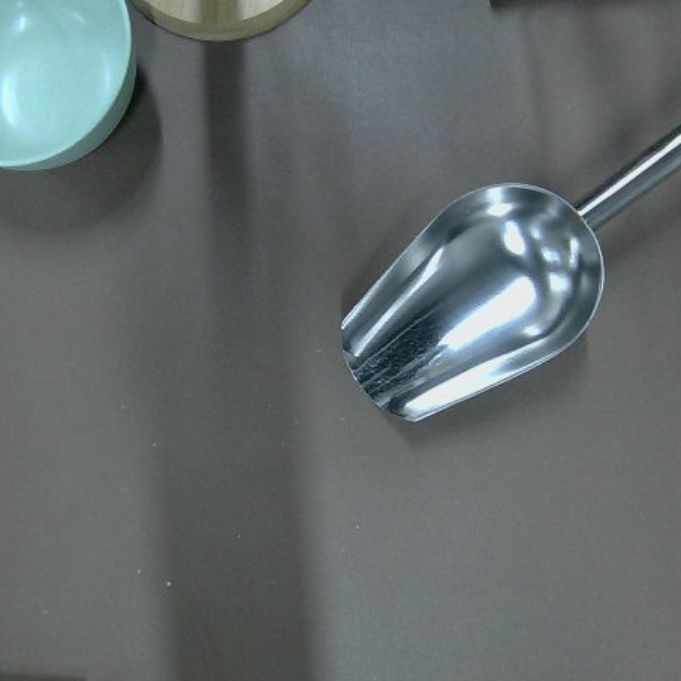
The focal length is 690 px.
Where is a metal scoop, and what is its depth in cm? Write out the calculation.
Pixel: (494, 289)
Opposite edges: (521, 185), (589, 320)
Size in pixels = √((589 - 521)² + (320 - 185)²) = 151 px
Physical size ≈ 7.9 cm
Depth = focal length · physical size / size in pixels = 690 · 7.9 / 151 = 36.1 cm
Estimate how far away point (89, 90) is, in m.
0.429
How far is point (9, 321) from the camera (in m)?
0.434
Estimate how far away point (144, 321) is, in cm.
42.4
